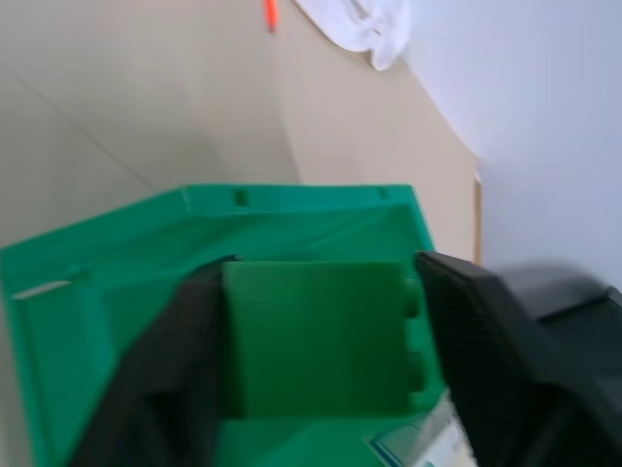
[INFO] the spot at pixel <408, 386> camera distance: 8.4cm
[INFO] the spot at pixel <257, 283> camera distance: 8.4cm
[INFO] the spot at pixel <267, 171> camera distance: 27.8cm
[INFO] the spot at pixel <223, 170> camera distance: 25.0cm
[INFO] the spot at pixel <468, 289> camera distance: 7.4cm
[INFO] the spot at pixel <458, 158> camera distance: 55.2cm
